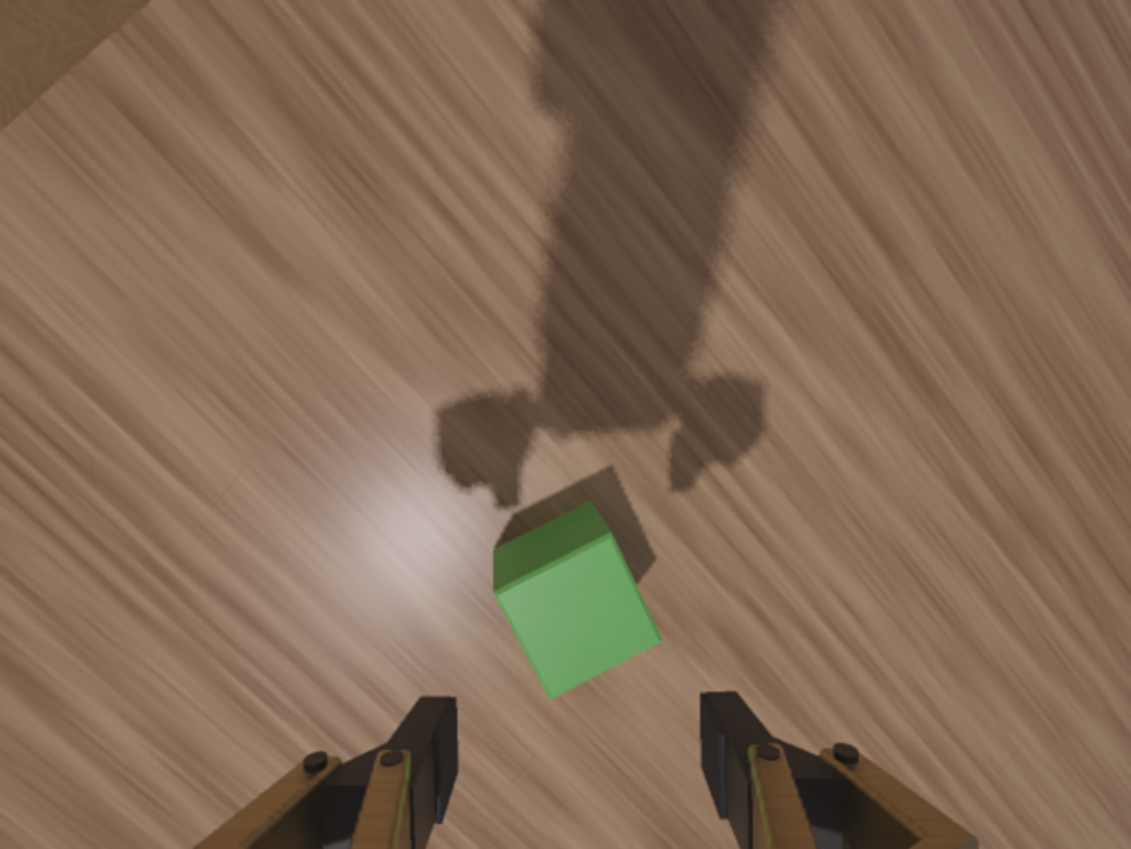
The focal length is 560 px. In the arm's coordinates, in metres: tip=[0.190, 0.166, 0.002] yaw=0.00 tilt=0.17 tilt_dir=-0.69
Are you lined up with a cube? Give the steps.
Cube: at (571, 600)
Going straight down, the gripper lands at: (552, 612)
Gap right in the picture ≈ 0.008 m
Gap up in the picture ≈ 0.004 m
Picture right, in the arm's axes = (cos(yaw), sin(yaw)) = (cos(0.00), sin(0.00)) = (1.000, 0.000)
Picture up, in the arm's axes = (-sin(yaw), cos(yaw)) = (0.000, 1.000)
Move = gap right · picture right + gap up · picture up = 0.008 · (1.000, 0.000) + 0.004 · (0.000, 1.000) = (0.008, 0.004) m
Target = tip + move = (0.190, 0.166) + (0.008, 0.004) = (0.198, 0.170) m
Length of the move = √(0.008² + 0.004²) = 0.009 m
Lined up (within 0.02 m)? 0.009 < 0.02, so yes
